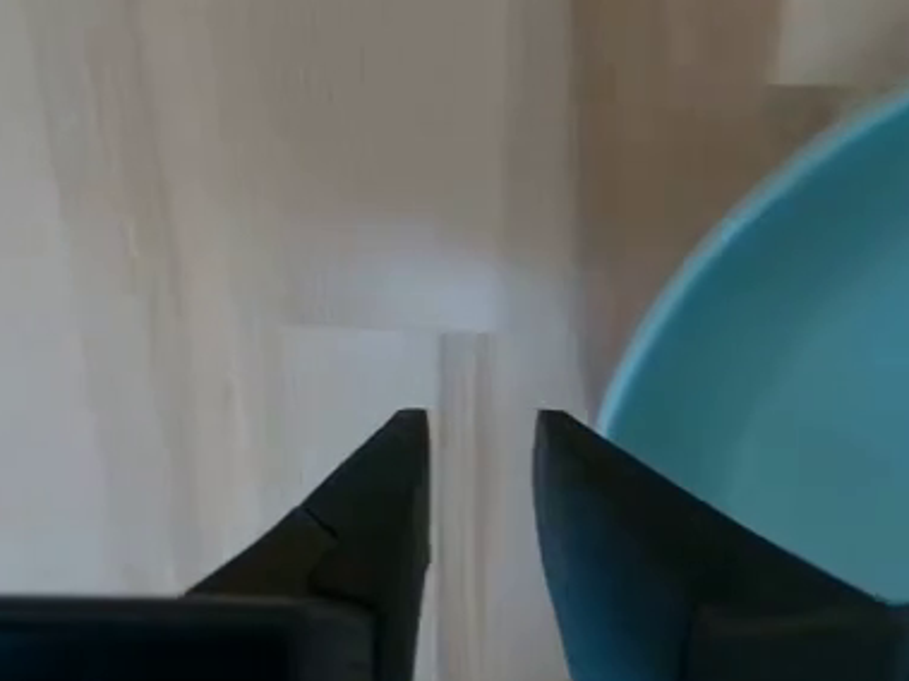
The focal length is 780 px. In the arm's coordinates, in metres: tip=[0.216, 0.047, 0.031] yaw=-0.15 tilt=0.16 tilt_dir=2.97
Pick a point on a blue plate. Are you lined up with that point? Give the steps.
Blue plate: pixel (898, 380)
Going straight down, the gripper lands at: (511, 330)
Gap right in the picture ~ 0.072 m
Gap up in the picture ~ -0.005 m
Picture right, in the arm's axes = (cos(yaw), sin(yaw)) = (cos(-0.15), sin(-0.15)) = (0.989, -0.149)
Picture up, in the arm's axes = (-sin(yaw), cos(yaw)) = (0.149, 0.989)
Move = gap right * picture right + gap up * picture up = 0.072 * (0.989, -0.149) + (-0.005) * (0.149, 0.989) = (0.070, -0.016) m
New position = tip + move = (0.216, 0.047) + (0.070, -0.016) = (0.286, 0.031) m
Length of the move = sqrt(0.070**2 + (-0.016)**2) = 0.072 m
Lined up (within 0.02 m)? 0.072 >= 0.02, so no
